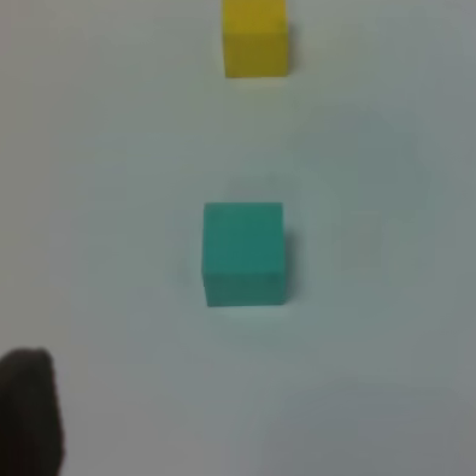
(1) Closer to the jaws, the teal cube located at [245, 253] or is it the yellow cube located at [256, 31]? Reply in plain English.
Solution: It's the teal cube that's closer.
